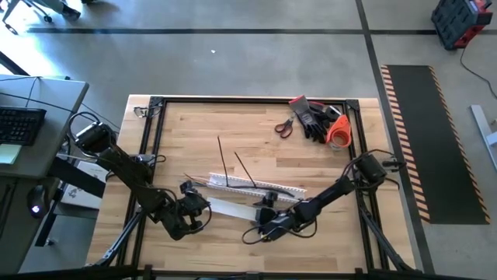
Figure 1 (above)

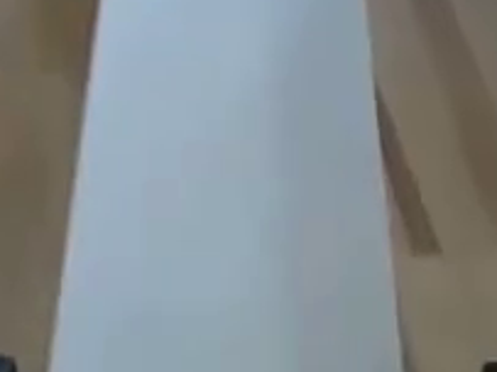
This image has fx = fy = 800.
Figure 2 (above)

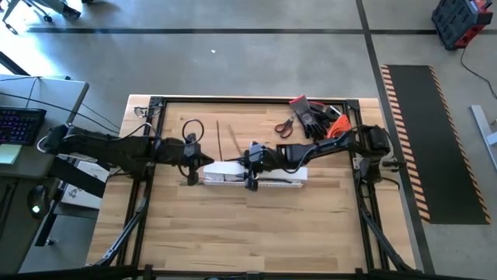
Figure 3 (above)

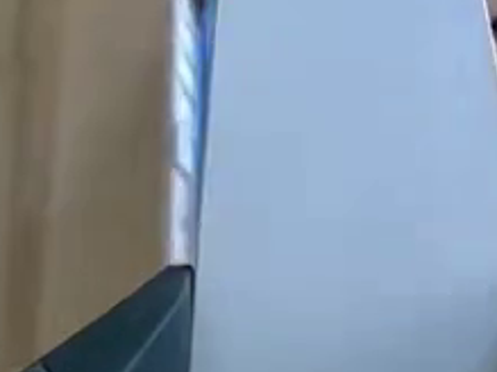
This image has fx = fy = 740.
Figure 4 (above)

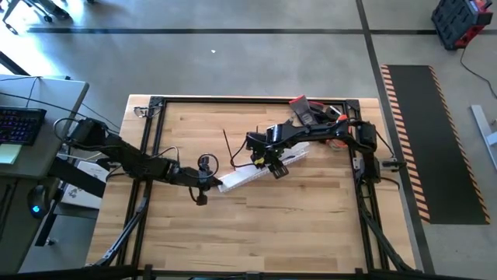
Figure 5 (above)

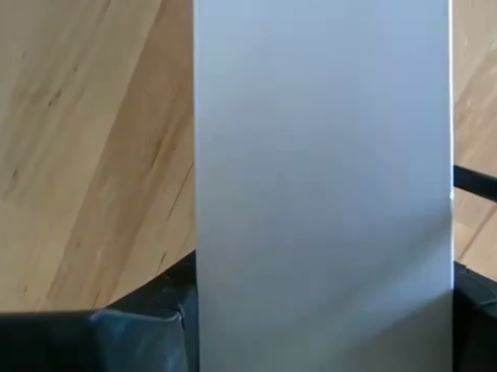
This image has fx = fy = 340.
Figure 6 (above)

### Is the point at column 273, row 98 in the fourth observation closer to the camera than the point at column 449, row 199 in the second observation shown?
yes

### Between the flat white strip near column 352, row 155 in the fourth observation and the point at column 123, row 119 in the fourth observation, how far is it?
0.149 m

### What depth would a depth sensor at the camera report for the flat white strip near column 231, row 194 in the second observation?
0.126 m

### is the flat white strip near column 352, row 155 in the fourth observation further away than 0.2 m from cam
no

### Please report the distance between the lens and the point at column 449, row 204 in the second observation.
0.135 m

